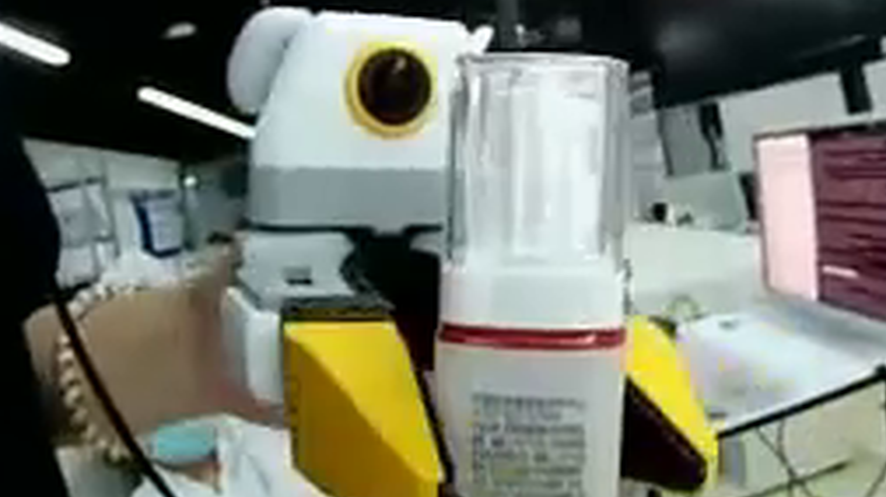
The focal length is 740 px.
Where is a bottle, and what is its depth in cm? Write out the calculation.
Pixel: (530, 365)
Opposite edges: (440, 402), (622, 411)
Span in pixels = √((622 − 440)² + (411 − 402)²) = 182 px
Real span ≈ 2.6 cm
Distance from the camera = focal length × real span ÷ span in pixels = 740 × 2.6 ÷ 182 = 10.6 cm
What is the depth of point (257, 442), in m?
0.873
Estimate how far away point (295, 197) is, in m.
0.200
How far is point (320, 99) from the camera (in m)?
0.202
